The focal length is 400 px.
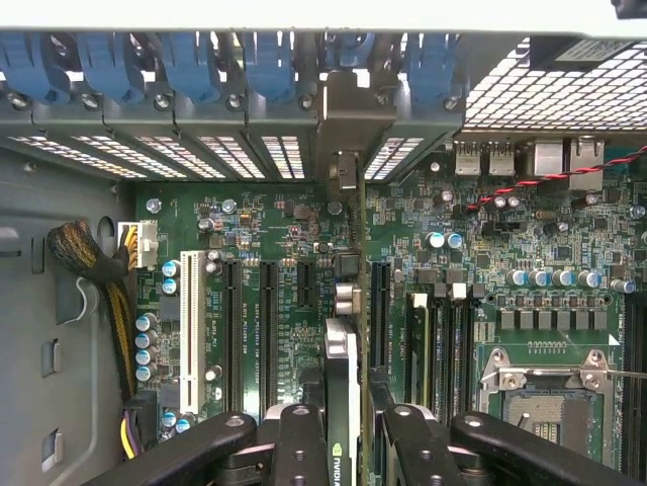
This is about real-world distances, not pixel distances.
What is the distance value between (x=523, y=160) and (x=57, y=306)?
228 millimetres

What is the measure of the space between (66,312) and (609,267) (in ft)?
0.90

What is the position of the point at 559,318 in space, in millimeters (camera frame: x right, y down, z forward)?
(130, 39, 217)

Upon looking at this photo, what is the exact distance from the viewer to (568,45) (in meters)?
0.08

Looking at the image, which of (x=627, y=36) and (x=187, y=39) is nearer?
(x=627, y=36)

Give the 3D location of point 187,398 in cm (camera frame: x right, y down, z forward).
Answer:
(-7.0, 7.8, 20.7)

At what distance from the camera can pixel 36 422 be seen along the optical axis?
0.15 metres

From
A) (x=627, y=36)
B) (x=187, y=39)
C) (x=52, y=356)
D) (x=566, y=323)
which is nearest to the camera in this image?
(x=627, y=36)

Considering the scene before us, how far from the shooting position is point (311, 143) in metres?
0.13

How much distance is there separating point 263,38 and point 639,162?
225 mm

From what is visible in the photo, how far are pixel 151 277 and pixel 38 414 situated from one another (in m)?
0.08

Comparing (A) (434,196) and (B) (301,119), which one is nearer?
(B) (301,119)

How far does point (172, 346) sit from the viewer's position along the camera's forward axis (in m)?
0.22

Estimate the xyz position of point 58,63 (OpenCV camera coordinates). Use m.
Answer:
(-0.068, -0.048, 0.102)

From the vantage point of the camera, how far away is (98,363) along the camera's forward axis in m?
0.20

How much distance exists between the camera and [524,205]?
0.22 m

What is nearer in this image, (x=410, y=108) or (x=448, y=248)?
(x=410, y=108)

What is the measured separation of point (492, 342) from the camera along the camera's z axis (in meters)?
0.22

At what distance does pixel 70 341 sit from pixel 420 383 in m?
0.17

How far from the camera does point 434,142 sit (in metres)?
0.13

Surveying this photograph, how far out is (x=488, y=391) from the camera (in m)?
0.22

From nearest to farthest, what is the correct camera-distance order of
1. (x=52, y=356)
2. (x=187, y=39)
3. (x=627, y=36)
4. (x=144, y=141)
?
1. (x=627, y=36)
2. (x=187, y=39)
3. (x=144, y=141)
4. (x=52, y=356)

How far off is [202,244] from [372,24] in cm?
17.0
